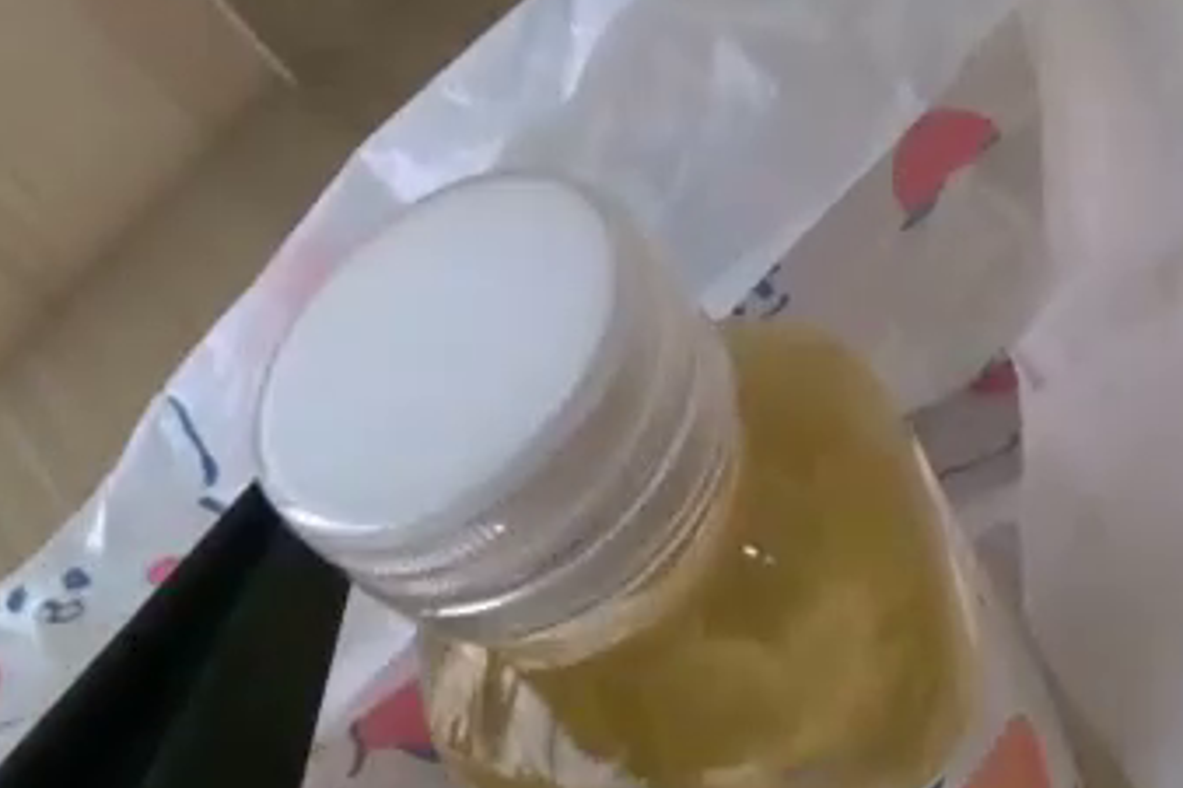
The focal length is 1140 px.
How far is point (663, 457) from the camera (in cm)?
9.9
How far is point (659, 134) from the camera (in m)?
0.16
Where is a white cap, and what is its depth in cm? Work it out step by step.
Location: (495, 408)
Opposite edges: (355, 573), (643, 243)
Size in pixels = √((643 - 355)² + (573 - 243)²) = 438 px
True size ≈ 3.7 cm
Depth = focal length · true size / size in pixels = 1140 · 3.7 / 438 = 9.6 cm
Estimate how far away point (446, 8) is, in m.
0.52
